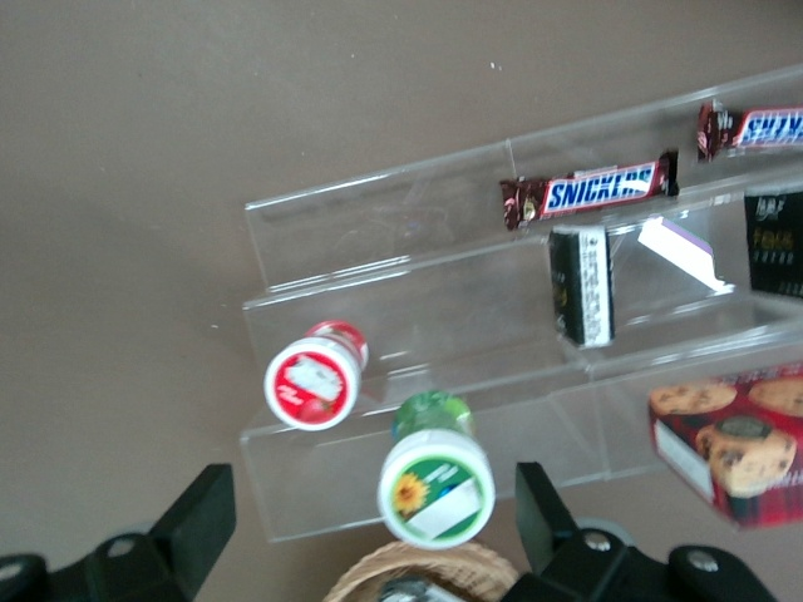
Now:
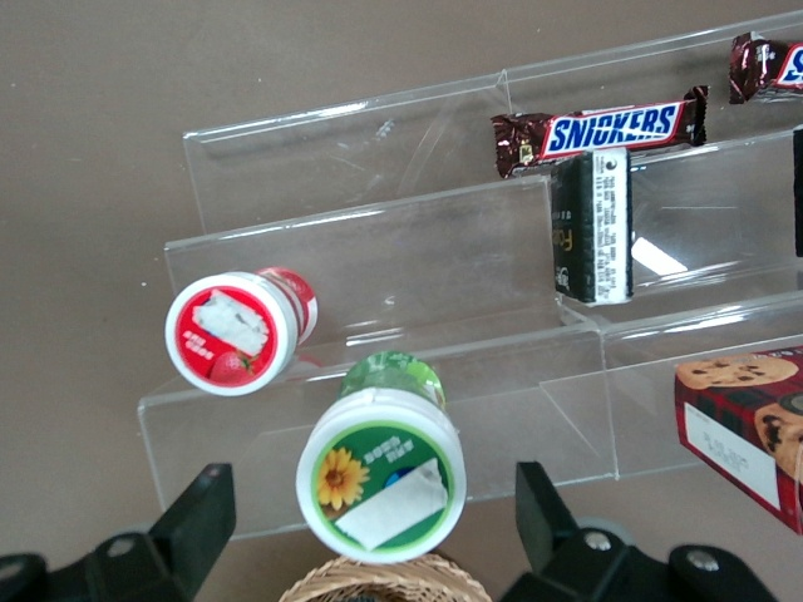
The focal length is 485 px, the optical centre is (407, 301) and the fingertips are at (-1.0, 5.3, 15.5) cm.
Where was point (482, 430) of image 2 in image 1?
[502, 445]
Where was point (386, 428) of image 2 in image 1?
[438, 459]
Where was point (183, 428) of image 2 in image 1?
[277, 452]
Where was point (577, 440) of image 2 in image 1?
[577, 449]
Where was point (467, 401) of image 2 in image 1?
[490, 424]
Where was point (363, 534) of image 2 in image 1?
[425, 530]
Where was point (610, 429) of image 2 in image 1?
[601, 440]
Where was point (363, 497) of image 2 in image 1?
[425, 504]
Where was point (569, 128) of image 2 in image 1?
[563, 190]
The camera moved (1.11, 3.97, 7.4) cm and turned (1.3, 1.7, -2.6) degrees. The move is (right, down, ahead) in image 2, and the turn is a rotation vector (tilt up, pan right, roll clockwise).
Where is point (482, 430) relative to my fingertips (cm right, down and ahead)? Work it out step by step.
Match in image 1: (502, 445)
Lens distortion: small
With the camera's turn undone = (502, 445) rotated by (-1.3, -1.7, 2.6) degrees = (481, 460)
Parallax in y = 460 - 430 = 30 px
Pixels from centre = 460 - 301 = 159 px
Depth = (focal length * move down - pixels from centre * move ahead) / parallax = (485 * 3.97 - 159 * 7.4) / 30 = (1925.45 - 1176.6) / 30 = 748.85 / 30 = 25.0 cm
Right of the camera = (x - centre x) * depth / focal length = (482 - 407) * 25.0 / 485 = 3.9 cm
Down from the camera = (y - centre y) * depth / focal length = (430 - 301) * 25.0 / 485 = 6.6 cm
From the fingertips = (right, down, depth) - fingertips = (3.9, 6.6, 25.0) - (-1.0, 5.3, 15.5) = (4.9, 1.3, 9.5) cm
Is that point where the fingertips would close? no
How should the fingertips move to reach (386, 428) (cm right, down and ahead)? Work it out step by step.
Match in image 1: (438, 459)
Lens distortion: small
With the camera's turn undone = (438, 459) rotated by (-1.3, -1.7, 2.6) degrees = (416, 472)
Parallax in y = 472 - 428 = 44 px
Pixels from centre = 472 - 301 = 171 px
Depth = (focal length * move down - pixels from centre * move ahead) / parallax = (485 * 3.97 - 171 * 7.4) / 44 = (1925.45 - 1265.4) / 44 = 660.05 / 44 = 15.0 cm
Right of the camera = (x - centre x) * depth / focal length = (386 - 407) * 15.0 / 485 = -0.6 cm
Down from the camera = (y - centre y) * depth / focal length = (428 - 301) * 15.0 / 485 = 3.9 cm
From the fingertips = (right, down, depth) - fingertips = (-0.6, 3.9, 15.0) - (-1.0, 5.3, 15.5) = (0.4, -1.4, -0.5) cm
Is that point where the fingertips would close? maybe
